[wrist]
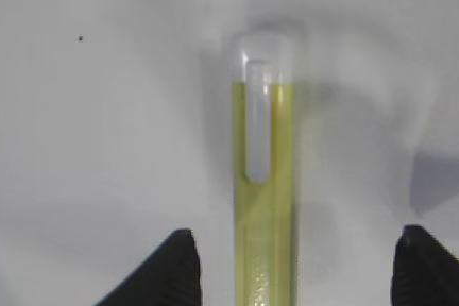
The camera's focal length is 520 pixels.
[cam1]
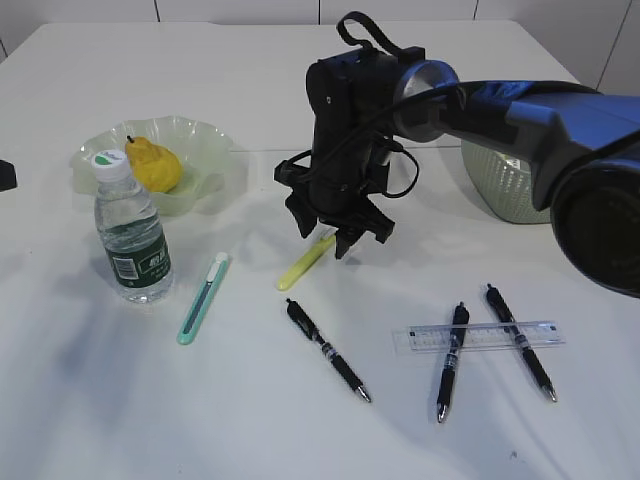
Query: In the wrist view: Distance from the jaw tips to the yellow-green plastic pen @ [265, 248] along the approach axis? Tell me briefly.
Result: 1.9 centimeters or so.
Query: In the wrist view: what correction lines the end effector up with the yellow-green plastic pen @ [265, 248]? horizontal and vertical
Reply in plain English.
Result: 0.7 centimeters to the left and 1.6 centimeters down in the tool frame.
